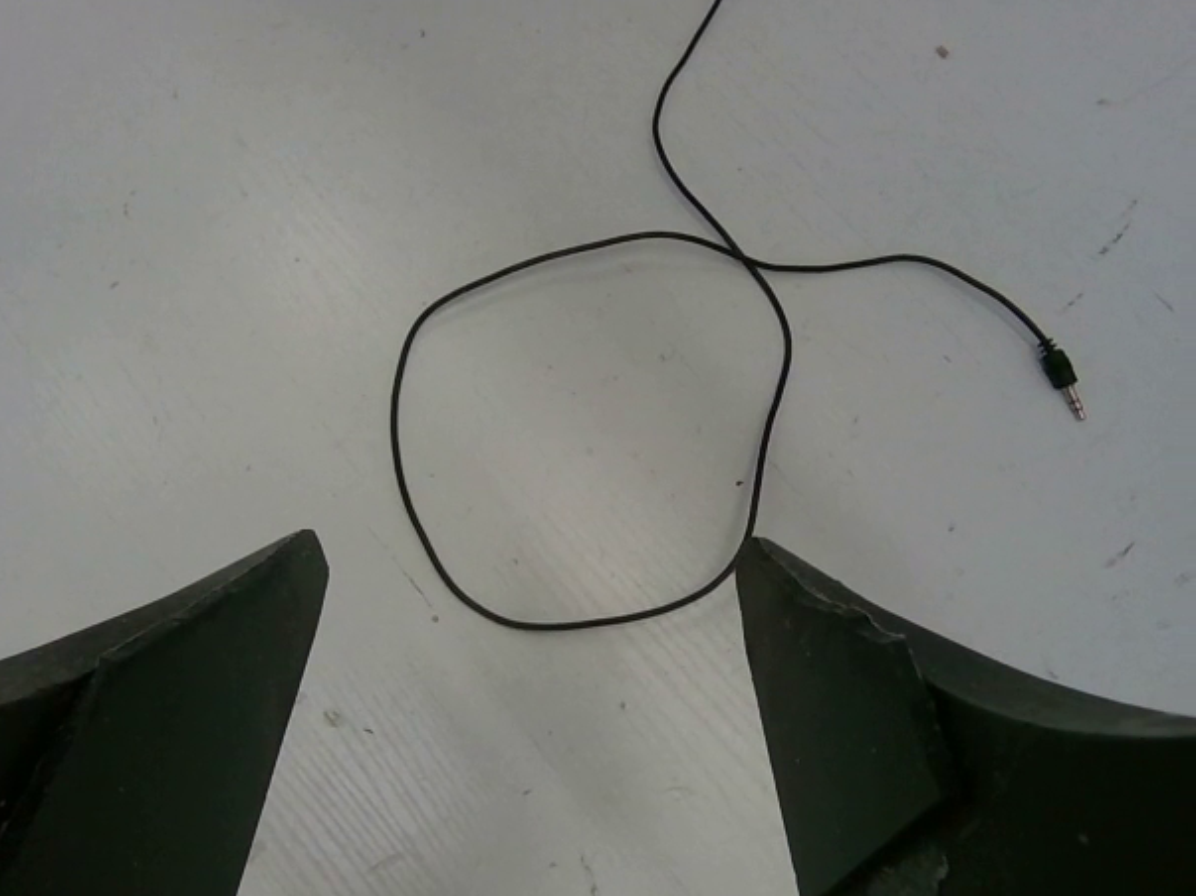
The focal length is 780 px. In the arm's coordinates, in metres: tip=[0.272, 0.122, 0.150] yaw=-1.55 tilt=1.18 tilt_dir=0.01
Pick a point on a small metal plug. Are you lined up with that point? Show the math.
Small metal plug: at (1060, 381)
Spot straight below the gripper: (525, 625)
Gap right in the image ≈ 0.207 m
Gap up in the image ≈ 0.096 m
Image right, in the arm's axes = (cos(yaw), sin(yaw)) = (cos(-1.55), sin(-1.55)) = (0.021, -1.000)
Image up, in the arm's axes = (-sin(yaw), cos(yaw)) = (1.000, 0.021)
Move = gap right × image right + gap up × image up = 0.207 × (0.021, -1.000) + 0.096 × (1.000, 0.021) = (0.100, -0.205) m
New position = tip + move = (0.272, 0.122) + (0.100, -0.205) = (0.372, -0.083) m
Distance to move = √(0.100² + (-0.205)²) = 0.228 m
Lined up (within 0.02 m)? 0.228 ≥ 0.02, so no
